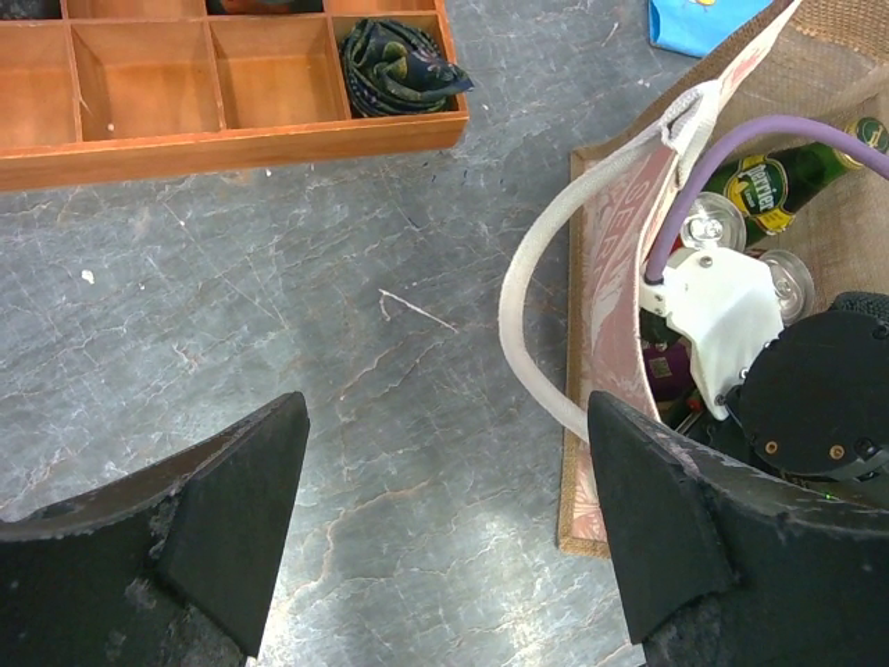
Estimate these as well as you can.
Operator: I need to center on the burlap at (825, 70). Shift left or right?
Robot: right
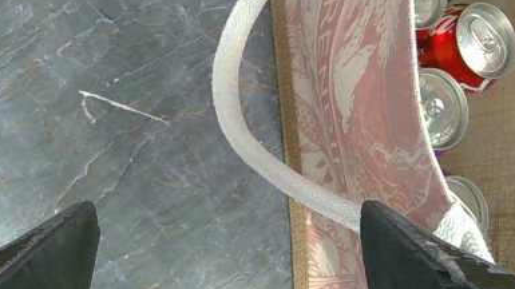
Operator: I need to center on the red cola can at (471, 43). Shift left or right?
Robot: right
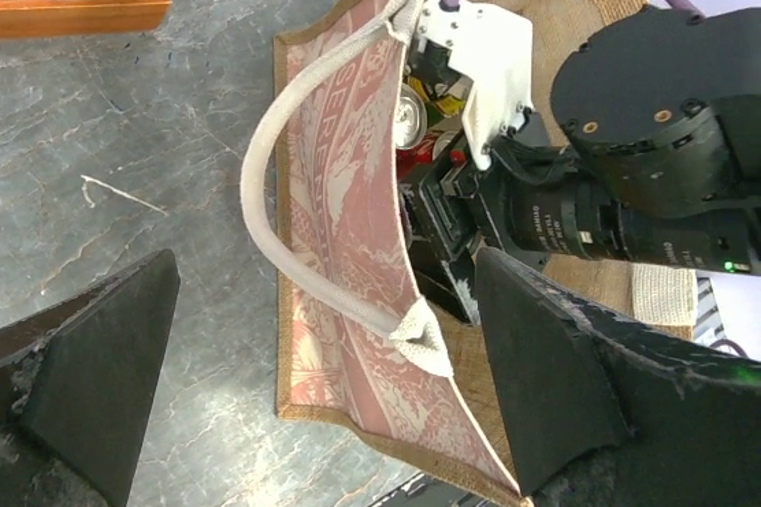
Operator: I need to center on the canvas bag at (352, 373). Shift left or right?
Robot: right
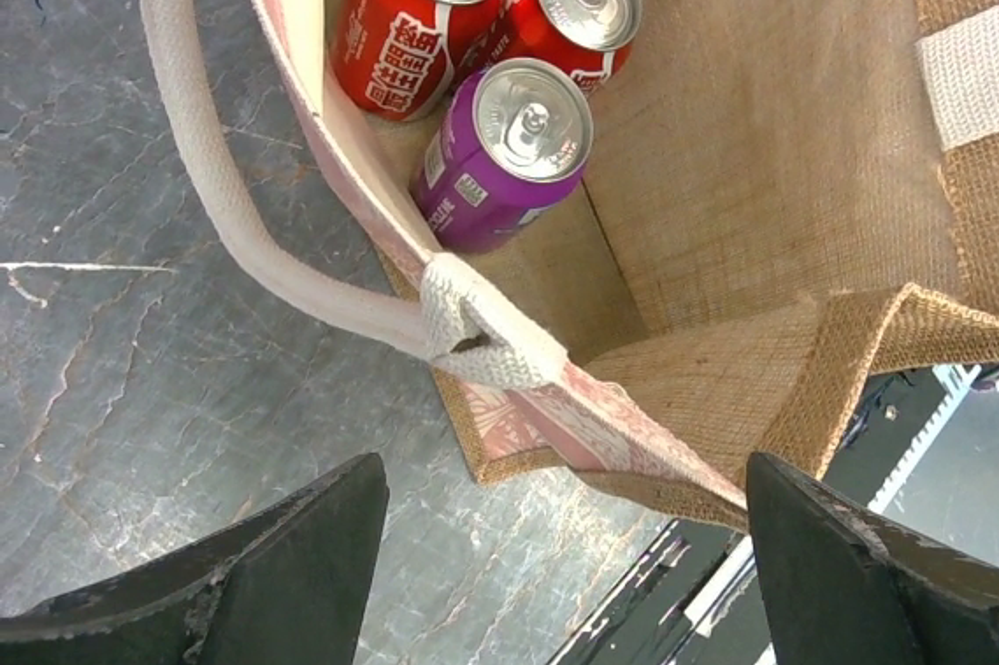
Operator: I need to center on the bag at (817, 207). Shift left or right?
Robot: right
